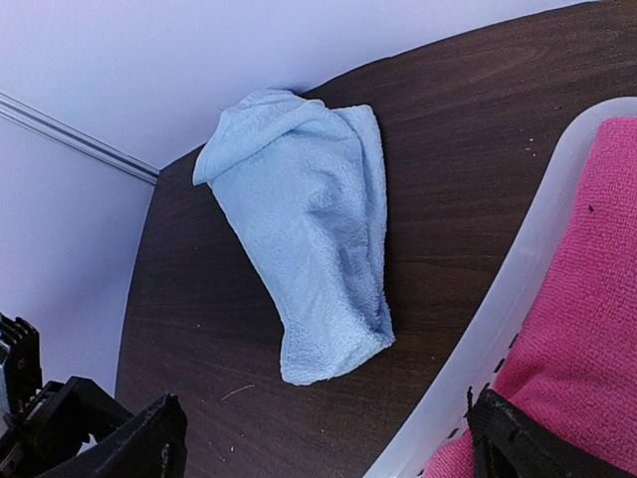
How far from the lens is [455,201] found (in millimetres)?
232

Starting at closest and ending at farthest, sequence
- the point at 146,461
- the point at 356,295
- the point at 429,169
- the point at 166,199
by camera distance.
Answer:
the point at 146,461
the point at 356,295
the point at 429,169
the point at 166,199

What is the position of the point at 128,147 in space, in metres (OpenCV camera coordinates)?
(-0.382, -0.175, 0.573)

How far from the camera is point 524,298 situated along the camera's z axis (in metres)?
0.096

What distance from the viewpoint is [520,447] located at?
0.204 ft

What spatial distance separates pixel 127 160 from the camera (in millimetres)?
607

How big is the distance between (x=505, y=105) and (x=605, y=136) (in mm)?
170

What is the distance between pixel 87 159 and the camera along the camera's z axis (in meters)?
0.554

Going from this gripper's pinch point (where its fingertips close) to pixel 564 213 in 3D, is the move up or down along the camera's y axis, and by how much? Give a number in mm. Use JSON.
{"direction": "up", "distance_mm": 62}

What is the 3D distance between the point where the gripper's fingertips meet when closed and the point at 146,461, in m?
0.055

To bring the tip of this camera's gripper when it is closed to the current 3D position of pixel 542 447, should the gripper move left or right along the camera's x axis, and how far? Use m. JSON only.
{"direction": "right", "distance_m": 0.048}

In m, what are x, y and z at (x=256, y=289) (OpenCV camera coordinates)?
(-0.067, 0.053, 0.333)

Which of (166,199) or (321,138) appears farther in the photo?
(166,199)

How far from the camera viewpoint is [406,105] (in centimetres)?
28.8

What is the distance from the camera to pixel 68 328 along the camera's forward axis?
493 mm

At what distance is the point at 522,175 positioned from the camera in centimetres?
20.4

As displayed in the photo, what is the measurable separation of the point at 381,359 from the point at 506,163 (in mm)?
167

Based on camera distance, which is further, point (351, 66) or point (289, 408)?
point (351, 66)

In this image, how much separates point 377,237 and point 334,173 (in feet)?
0.208

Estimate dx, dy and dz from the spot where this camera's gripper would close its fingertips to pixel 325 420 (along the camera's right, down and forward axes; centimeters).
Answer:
(0.0, 8.9, 14.6)

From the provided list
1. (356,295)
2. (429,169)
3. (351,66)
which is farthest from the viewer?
(351,66)

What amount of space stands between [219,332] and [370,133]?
0.257 meters

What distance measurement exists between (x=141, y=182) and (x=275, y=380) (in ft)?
1.852

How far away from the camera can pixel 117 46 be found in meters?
0.326

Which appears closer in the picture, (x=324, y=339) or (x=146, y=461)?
(x=146, y=461)

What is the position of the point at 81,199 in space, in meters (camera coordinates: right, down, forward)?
(-0.476, -0.073, 0.544)

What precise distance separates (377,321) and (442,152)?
13.9cm
